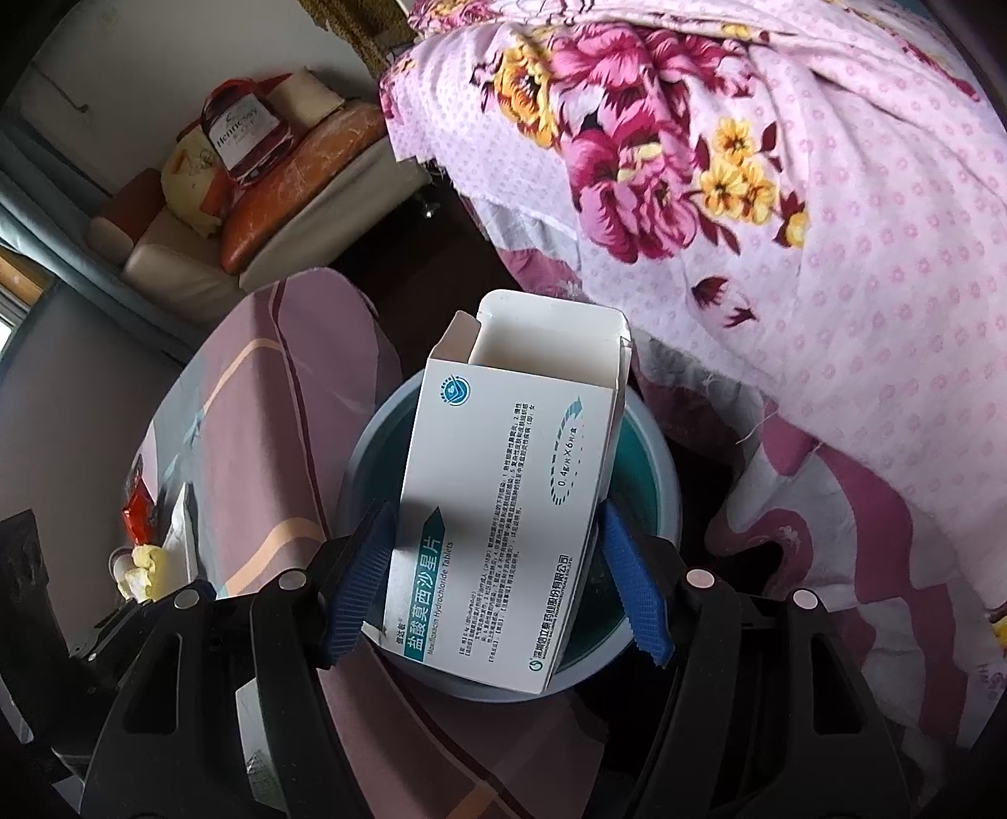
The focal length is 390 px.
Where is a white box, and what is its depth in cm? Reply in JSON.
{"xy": [519, 413], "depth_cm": 11.3}
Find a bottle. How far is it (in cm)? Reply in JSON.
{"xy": [250, 137], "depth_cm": 83.5}
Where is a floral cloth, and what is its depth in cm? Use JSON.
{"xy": [781, 183], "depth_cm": 11.0}
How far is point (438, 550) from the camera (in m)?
0.114
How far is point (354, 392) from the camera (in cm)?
45.8
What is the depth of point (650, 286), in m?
0.245
